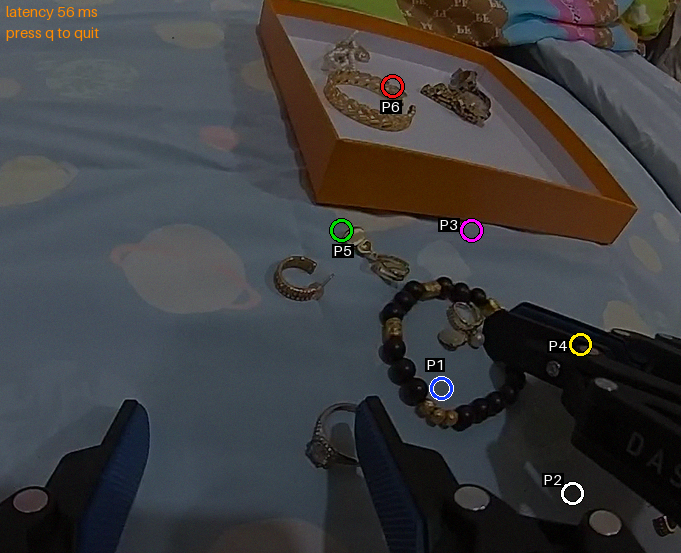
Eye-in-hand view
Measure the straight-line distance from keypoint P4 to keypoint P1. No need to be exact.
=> Between keypoint P4 and keypoint P1, the distance is 5 centimeters.
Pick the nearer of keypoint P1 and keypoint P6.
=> When keypoint P1 and keypoint P6 are compared by distance to the camera, the closer is keypoint P1.
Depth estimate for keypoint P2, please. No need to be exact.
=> The photo places keypoint P2 at a depth of 15 centimeters.
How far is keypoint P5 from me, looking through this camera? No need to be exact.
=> In this image, the depth of keypoint P5 is roughly 19 centimeters.
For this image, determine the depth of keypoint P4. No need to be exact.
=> The photo places keypoint P4 at a depth of 15 centimeters.
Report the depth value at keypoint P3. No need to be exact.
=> From the viewpoint of this photo, keypoint P3 is 22 centimeters away.
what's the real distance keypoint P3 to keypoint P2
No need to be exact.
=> The distance separating keypoint P3 and keypoint P2 is roughly 13 centimeters.
